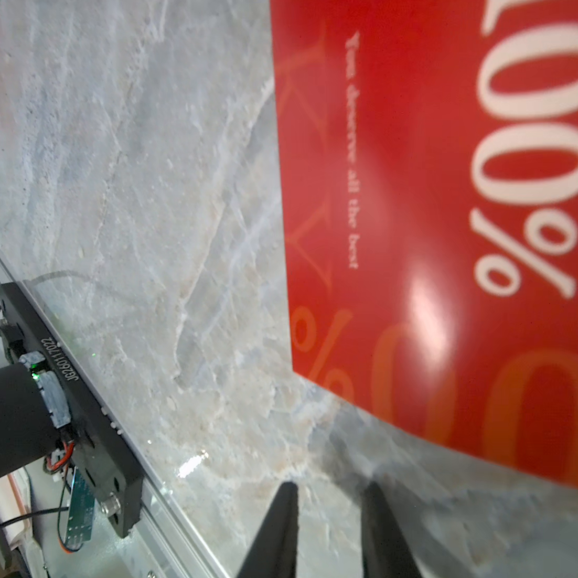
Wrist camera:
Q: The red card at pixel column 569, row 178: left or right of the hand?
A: right
